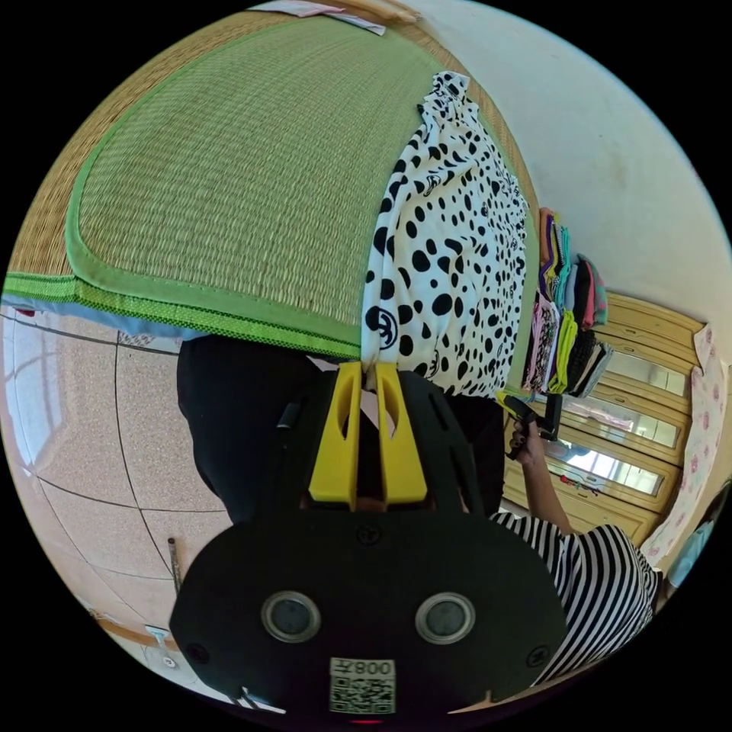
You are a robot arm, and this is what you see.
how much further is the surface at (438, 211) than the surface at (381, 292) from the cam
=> 5.8 cm more distance.
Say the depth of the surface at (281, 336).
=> Roughly 15.3 cm.
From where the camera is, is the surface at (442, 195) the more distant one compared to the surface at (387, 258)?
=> Yes.
